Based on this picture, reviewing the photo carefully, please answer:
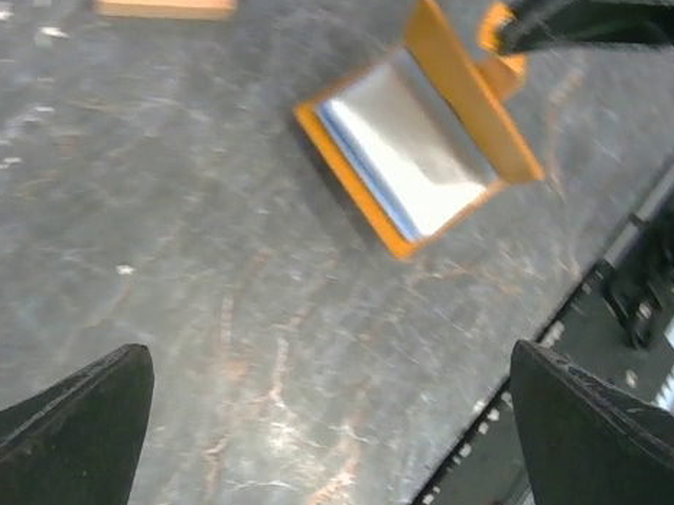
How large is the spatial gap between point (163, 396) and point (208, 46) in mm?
198

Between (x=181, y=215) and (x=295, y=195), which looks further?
(x=295, y=195)

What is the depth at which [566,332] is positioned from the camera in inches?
18.20

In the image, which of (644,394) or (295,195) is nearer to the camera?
(295,195)

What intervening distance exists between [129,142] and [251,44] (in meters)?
0.100

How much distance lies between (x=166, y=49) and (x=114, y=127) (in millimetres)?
57

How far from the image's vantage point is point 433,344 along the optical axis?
403 mm

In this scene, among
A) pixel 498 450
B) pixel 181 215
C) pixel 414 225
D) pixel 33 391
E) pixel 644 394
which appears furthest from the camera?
pixel 644 394

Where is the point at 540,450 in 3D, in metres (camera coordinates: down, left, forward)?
(0.040, -0.041, 0.124)

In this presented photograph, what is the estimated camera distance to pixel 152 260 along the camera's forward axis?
0.325 m

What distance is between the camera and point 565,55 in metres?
0.519

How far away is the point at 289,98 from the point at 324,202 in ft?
0.219

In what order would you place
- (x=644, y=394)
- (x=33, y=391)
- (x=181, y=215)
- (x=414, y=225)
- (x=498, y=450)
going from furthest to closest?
(x=644, y=394)
(x=498, y=450)
(x=414, y=225)
(x=181, y=215)
(x=33, y=391)

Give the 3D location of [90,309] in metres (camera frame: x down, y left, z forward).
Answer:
(0.028, 0.122, 0.306)

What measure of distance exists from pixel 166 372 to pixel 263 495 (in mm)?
85

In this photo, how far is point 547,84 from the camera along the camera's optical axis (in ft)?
1.646

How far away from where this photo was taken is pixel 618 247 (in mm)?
510

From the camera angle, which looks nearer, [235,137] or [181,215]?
[181,215]

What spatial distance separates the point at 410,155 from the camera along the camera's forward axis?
365 mm

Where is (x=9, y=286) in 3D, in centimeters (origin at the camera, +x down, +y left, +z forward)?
(1.6, 15.4, 29.1)

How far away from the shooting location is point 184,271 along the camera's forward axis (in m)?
0.332

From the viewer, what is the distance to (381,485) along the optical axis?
14.42 inches

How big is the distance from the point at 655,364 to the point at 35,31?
0.493 m
